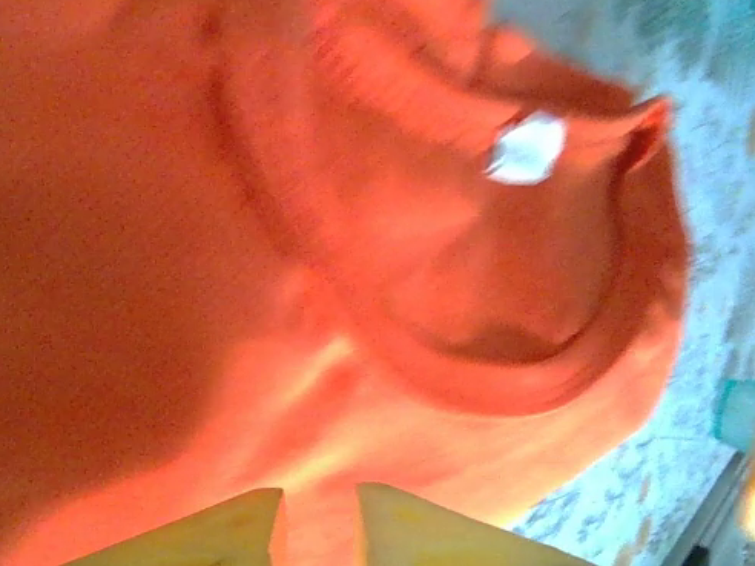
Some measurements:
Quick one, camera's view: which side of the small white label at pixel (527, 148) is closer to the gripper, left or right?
left
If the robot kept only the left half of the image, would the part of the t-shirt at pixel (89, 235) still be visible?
yes
